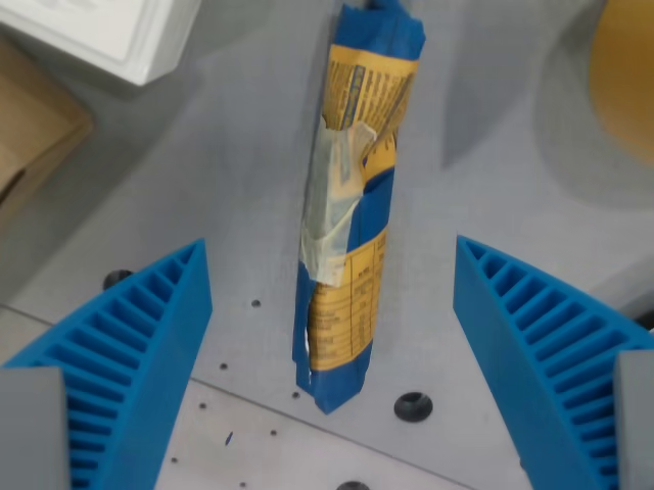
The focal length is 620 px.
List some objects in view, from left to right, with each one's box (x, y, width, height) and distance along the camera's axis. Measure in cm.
- brown cardboard box: [0, 38, 93, 191]; 19.4 cm
- white plastic box: [0, 0, 201, 85]; 17.6 cm
- blue and yellow wrapper: [293, 0, 132, 413]; 18.8 cm
- yellow cylindrical object: [590, 0, 64, 164]; 19.8 cm

